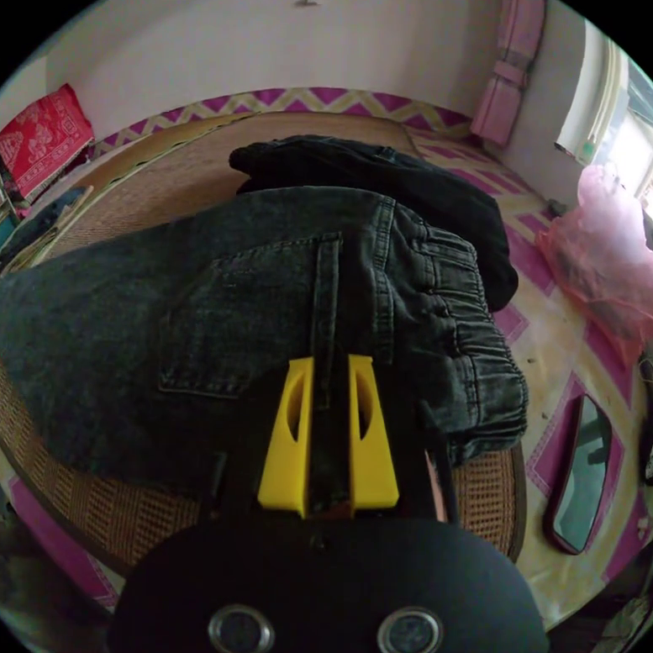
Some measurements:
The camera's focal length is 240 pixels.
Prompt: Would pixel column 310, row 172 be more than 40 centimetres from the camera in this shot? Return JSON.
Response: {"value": false}

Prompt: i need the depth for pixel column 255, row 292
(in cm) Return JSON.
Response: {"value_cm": 19}

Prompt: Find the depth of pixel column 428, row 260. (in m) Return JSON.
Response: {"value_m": 0.20}

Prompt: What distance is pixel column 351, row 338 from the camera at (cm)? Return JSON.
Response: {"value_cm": 16}

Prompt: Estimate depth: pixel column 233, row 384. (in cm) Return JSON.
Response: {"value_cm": 16}

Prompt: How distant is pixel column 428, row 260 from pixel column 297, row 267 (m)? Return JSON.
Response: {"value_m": 0.12}

